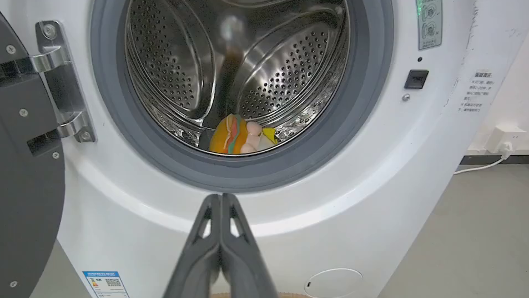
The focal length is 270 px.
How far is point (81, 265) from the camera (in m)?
0.501
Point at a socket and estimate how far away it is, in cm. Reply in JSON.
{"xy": [508, 132], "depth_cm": 88.5}
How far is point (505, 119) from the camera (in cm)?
89.2
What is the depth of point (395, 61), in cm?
30.2
